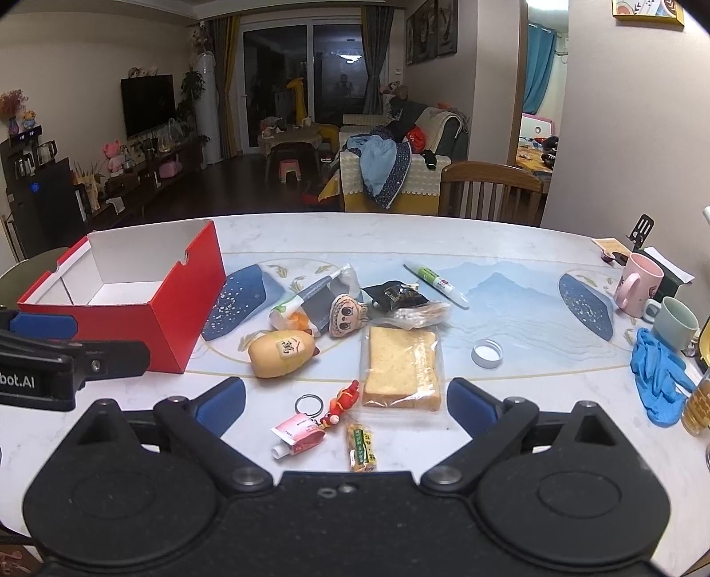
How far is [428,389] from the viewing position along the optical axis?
319 mm

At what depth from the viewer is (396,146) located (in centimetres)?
183.0

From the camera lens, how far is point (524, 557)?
34 millimetres

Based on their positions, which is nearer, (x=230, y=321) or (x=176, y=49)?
(x=230, y=321)

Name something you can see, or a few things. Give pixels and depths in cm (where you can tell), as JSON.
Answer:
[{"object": "table", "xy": [510, 248], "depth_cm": 61.8}, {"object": "keyring tube", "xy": [297, 433]}, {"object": "candy packet", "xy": [362, 446], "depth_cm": 27.7}]

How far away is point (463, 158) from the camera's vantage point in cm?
197.2

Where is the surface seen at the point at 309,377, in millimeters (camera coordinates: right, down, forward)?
(-44, 83, 364)

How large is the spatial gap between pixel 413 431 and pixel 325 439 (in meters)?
0.087

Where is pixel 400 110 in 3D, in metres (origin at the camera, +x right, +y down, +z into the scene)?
(0.535, -1.973, 2.946)

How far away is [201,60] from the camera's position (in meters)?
3.296

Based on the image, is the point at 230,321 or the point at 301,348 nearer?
the point at 301,348

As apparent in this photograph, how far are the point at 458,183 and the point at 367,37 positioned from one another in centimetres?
398.4

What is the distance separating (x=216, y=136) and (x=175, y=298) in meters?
4.741

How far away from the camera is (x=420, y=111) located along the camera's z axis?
7.994ft

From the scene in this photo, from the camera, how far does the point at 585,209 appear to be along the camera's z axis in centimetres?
86.7

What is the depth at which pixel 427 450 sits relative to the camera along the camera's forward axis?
0.290m

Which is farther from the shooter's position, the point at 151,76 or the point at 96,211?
the point at 151,76

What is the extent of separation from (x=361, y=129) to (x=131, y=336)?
4.209 m
